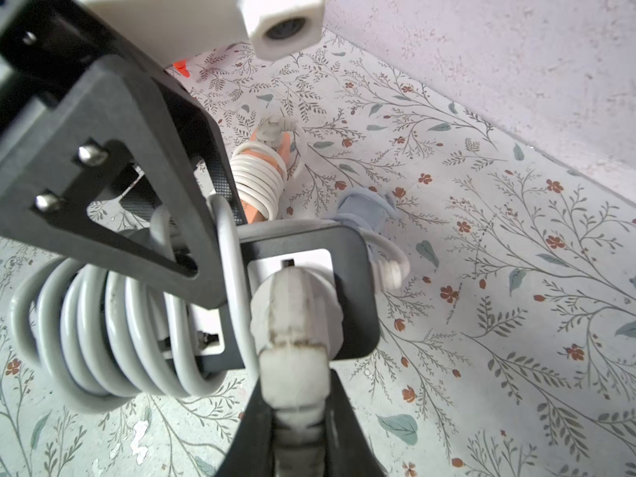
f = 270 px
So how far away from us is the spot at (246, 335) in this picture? 9.1 cm
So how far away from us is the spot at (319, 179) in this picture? 36.4 cm
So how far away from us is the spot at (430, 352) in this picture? 26.1 cm
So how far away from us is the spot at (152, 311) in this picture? 9.4 cm
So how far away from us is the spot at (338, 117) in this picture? 42.0 cm
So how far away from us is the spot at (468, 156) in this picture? 37.2 cm
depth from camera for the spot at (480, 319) 27.4 cm
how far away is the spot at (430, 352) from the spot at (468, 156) 25.0 cm
